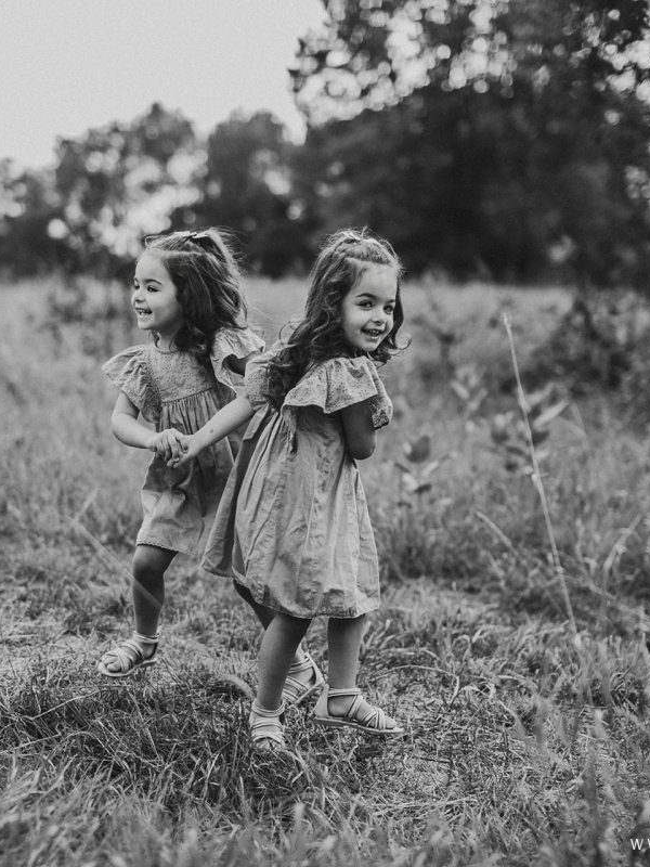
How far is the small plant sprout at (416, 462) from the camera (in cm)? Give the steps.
Endpoints: (407, 441), (426, 493)
Real size ≈ 27.2 cm
Size in the image = sqrt((426 - 407)^2 + (493 - 441)^2) = 55 px
Focal length ≈ 840 px
Depth = focal length * real size / size in the image = 840 * 27.2 / 55 = 415.4 cm
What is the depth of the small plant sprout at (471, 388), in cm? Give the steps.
Endpoints: (457, 366), (481, 415)
Real size ≈ 31.1 cm
Size in the image = sqrt((481 - 457)^2 + (415 - 366)^2) = 55 px
Depth = focal length * real size / size in the image = 840 * 31.1 / 55 = 475.0 cm
